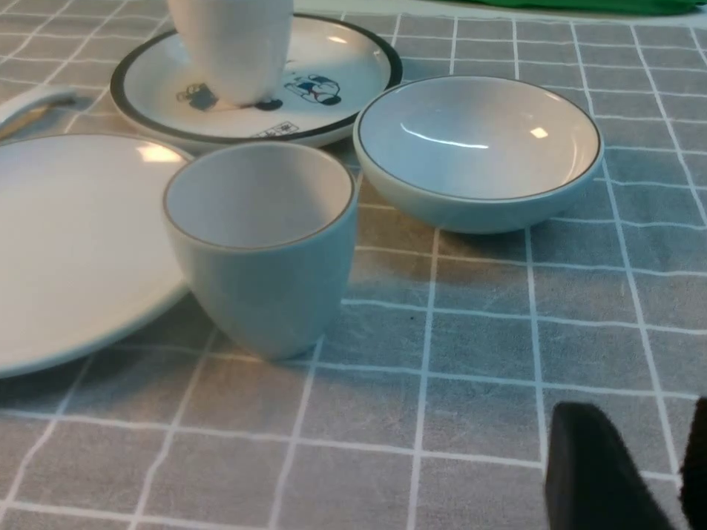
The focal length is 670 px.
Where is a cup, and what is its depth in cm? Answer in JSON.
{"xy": [262, 247], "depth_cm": 22.9}
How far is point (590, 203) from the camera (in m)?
0.369
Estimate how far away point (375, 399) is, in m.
0.272
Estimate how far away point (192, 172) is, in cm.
26.0
